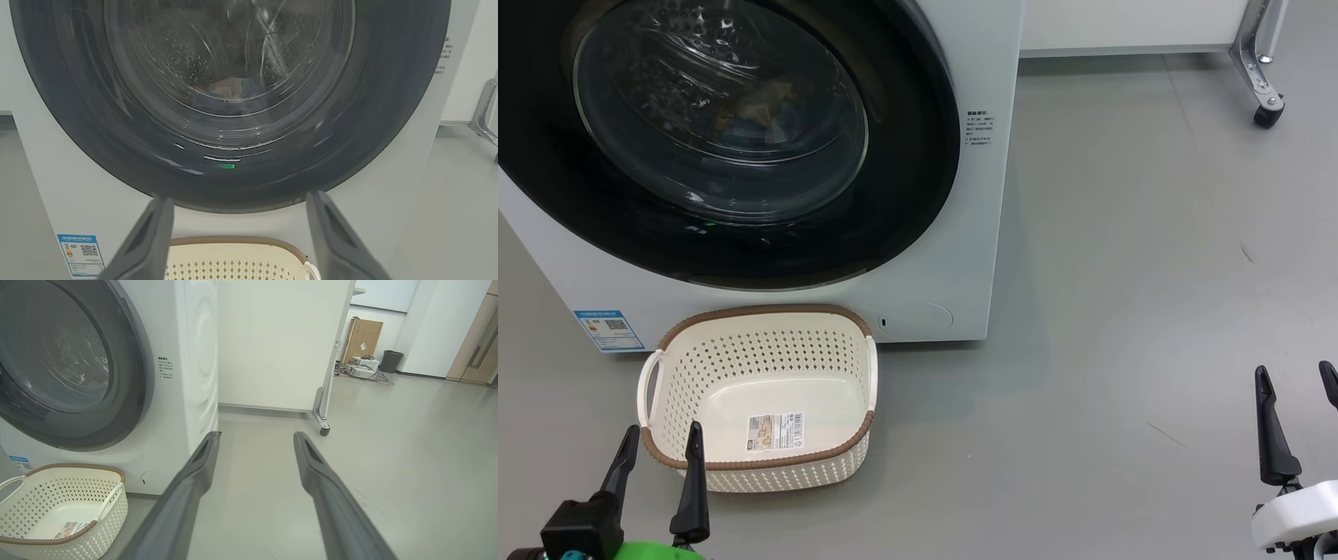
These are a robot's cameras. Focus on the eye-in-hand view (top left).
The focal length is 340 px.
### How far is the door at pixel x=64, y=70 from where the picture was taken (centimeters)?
In camera coordinates, the door at pixel x=64, y=70 has a depth of 38.8 cm.

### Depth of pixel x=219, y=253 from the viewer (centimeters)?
In camera coordinates, pixel x=219, y=253 has a depth of 55.0 cm.

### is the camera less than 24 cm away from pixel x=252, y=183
no

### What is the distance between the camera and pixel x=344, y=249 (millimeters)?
The z-distance from the camera to pixel x=344, y=249 is 84 mm.

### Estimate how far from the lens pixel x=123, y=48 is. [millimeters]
Pixel x=123, y=48 sits 423 mm from the camera.

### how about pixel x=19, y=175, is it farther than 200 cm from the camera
no

